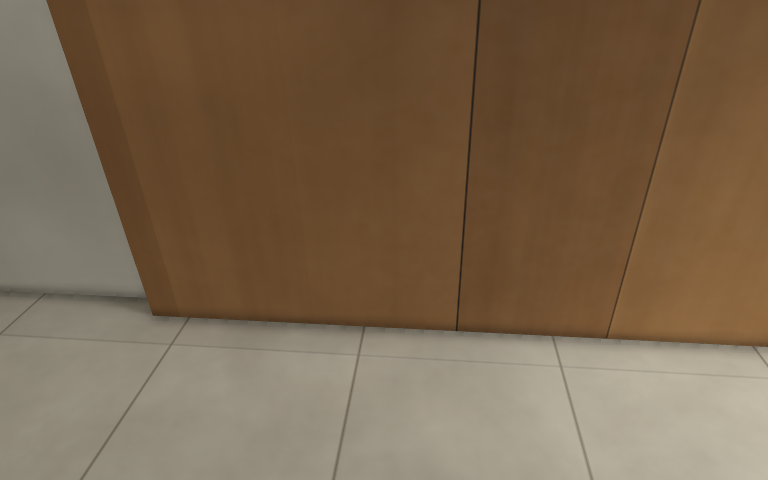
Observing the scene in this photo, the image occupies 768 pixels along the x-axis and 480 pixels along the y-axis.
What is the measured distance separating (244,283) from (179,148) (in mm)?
349

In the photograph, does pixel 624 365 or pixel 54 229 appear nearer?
pixel 624 365

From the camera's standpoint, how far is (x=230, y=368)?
111.8 cm

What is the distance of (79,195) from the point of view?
1196mm

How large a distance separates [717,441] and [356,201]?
32.64 inches

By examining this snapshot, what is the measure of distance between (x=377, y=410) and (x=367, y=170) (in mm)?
487

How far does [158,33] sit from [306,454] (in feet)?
2.696

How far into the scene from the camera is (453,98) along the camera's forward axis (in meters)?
0.918

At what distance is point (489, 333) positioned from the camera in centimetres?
119.7

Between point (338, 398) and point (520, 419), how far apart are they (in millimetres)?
369

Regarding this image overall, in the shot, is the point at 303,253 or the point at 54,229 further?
the point at 54,229

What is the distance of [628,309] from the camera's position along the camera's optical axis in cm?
112.2

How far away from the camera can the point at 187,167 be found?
3.438 ft

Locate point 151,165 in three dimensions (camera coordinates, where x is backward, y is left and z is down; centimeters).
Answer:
(-105.4, 49.2, -15.8)

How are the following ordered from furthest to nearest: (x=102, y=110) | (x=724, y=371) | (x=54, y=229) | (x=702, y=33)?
(x=54, y=229) → (x=724, y=371) → (x=102, y=110) → (x=702, y=33)

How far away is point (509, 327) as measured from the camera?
3.881 feet

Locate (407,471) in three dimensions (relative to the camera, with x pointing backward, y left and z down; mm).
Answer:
(-892, -42, 415)

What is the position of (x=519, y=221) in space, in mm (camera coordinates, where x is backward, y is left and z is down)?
(-1035, -282, -38)

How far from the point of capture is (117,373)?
3.649ft

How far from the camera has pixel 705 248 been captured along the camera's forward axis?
3.359ft

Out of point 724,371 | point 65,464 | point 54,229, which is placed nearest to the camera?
point 65,464

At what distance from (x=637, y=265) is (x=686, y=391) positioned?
27.6cm
